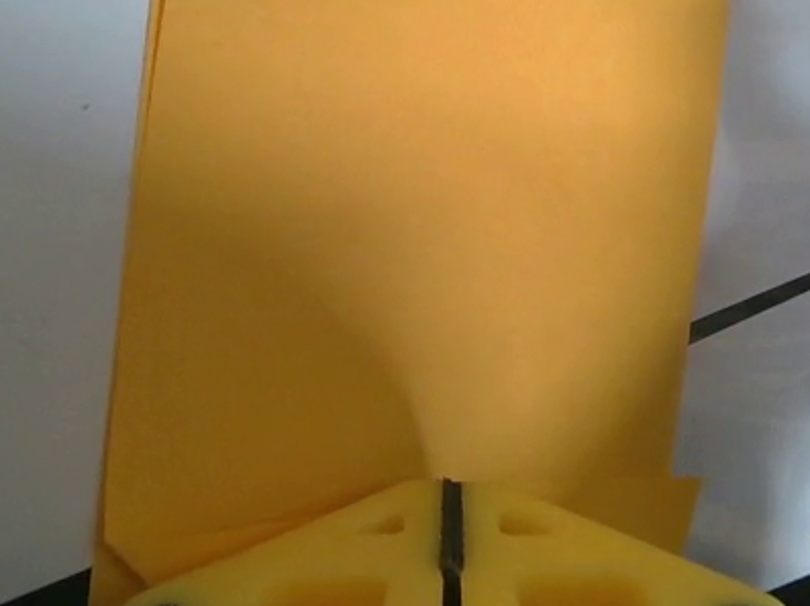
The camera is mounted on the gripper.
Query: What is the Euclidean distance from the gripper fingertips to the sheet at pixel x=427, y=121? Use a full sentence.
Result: The straight-line distance between the gripper tips and the sheet at pixel x=427, y=121 is 0.047m.
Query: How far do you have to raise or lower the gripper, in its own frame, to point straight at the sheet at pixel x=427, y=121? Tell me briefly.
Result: Move 0.041m up.
